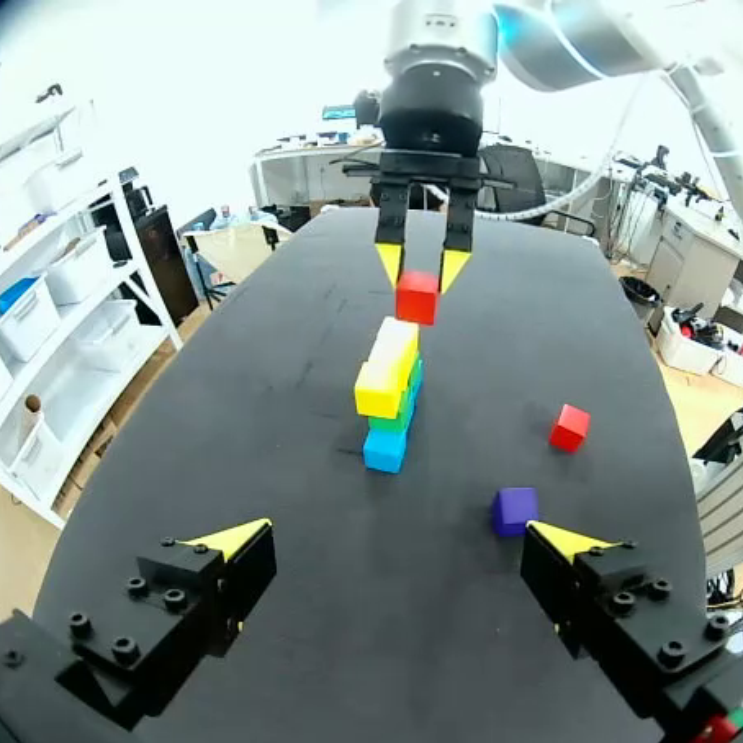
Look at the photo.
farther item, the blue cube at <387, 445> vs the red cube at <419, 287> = the blue cube
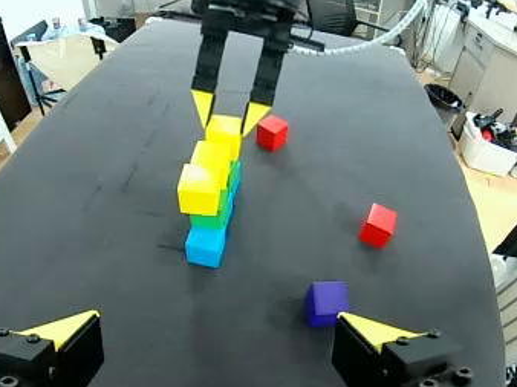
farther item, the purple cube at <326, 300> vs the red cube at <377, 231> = the red cube
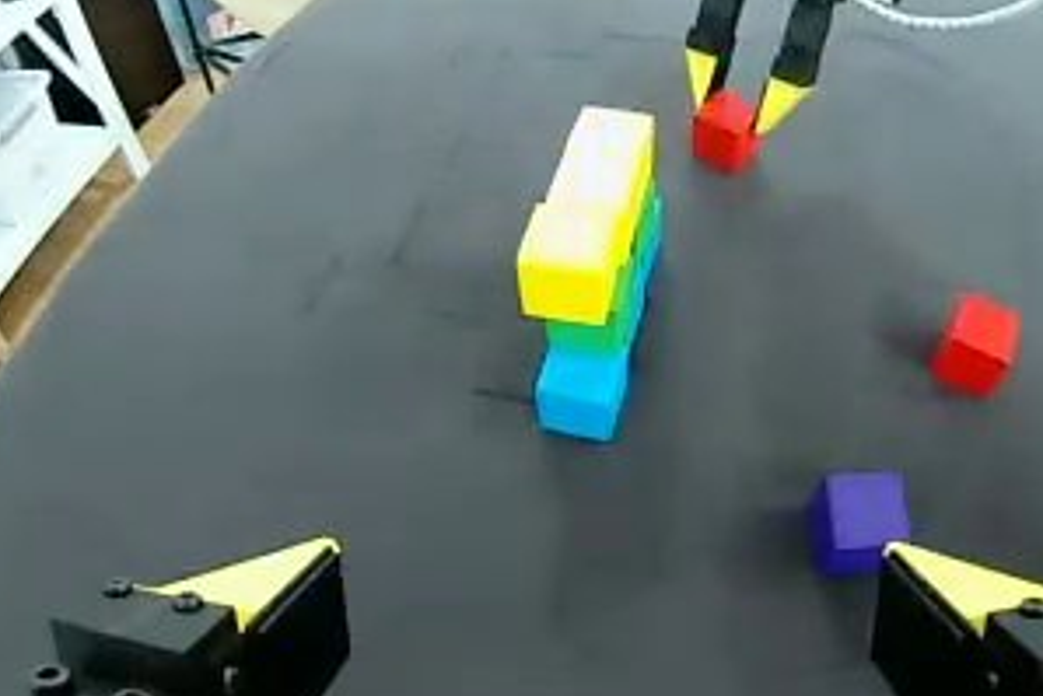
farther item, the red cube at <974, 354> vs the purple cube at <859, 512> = the red cube
